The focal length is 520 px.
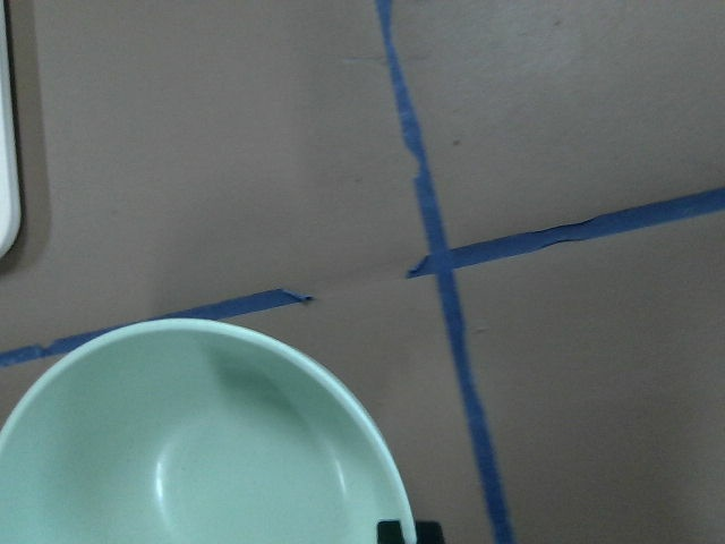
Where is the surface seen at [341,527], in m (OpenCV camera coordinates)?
(-0.009, 0.098, 0.200)

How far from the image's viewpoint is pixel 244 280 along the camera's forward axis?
0.30 metres

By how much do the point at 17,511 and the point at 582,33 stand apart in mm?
314

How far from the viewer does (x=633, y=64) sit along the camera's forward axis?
0.815ft

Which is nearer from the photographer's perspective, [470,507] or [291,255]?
[470,507]

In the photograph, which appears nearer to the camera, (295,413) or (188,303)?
(295,413)

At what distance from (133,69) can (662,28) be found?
0.30m

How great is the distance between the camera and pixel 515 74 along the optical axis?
0.26 metres

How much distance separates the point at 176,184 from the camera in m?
0.32

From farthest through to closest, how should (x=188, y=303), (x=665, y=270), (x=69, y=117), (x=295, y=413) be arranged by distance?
(x=69, y=117) → (x=188, y=303) → (x=665, y=270) → (x=295, y=413)

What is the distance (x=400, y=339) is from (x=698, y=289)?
0.461 feet

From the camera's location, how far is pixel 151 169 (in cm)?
32.2

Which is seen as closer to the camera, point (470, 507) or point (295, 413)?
point (295, 413)

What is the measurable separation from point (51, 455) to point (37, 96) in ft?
0.88

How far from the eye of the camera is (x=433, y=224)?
0.27 meters

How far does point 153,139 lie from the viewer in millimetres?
323

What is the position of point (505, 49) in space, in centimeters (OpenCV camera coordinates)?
(7.2, -11.2, 26.6)

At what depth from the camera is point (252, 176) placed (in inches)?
11.89

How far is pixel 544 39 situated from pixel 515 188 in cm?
7.6

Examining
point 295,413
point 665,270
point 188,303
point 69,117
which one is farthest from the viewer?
point 69,117

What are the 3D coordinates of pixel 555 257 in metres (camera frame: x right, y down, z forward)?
(0.093, -0.006, 0.255)

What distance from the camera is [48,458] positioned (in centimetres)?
19.1

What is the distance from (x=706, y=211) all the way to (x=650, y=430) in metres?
0.10
